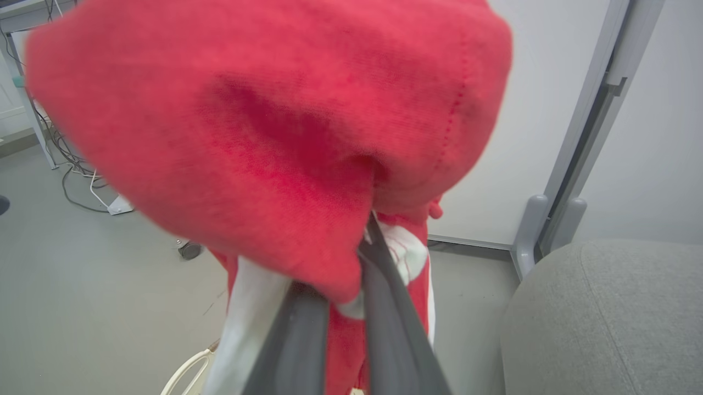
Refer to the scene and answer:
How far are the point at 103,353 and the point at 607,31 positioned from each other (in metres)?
1.218

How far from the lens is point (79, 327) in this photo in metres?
0.659

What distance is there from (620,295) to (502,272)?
0.492m

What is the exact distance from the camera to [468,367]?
543 mm

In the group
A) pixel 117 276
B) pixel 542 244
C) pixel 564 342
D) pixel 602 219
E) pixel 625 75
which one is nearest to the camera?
pixel 564 342

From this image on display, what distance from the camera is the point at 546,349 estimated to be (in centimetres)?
30.9

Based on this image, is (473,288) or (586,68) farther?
(473,288)

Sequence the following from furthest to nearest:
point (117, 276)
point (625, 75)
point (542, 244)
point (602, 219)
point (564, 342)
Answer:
1. point (117, 276)
2. point (542, 244)
3. point (602, 219)
4. point (625, 75)
5. point (564, 342)

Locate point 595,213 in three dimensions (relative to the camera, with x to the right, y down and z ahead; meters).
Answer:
(0.576, 0.040, 0.606)

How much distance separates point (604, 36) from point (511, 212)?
1.290 feet

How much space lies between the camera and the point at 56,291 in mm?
760

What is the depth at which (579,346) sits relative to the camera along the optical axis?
26.8cm

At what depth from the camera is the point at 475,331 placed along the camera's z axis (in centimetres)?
60.6

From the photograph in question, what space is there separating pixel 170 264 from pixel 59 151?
1452 millimetres

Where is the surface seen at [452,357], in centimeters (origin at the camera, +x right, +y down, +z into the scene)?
(22.1, 34.4, 56.1)

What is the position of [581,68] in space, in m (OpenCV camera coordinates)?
(0.424, -0.233, 0.467)

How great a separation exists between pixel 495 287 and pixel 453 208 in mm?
236

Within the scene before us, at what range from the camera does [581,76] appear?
0.474 m

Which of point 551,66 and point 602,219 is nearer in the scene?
point 551,66

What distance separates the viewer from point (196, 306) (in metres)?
0.702

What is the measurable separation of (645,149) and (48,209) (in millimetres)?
2059

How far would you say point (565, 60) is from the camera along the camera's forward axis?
468mm

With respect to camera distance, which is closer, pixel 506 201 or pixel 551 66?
pixel 551 66
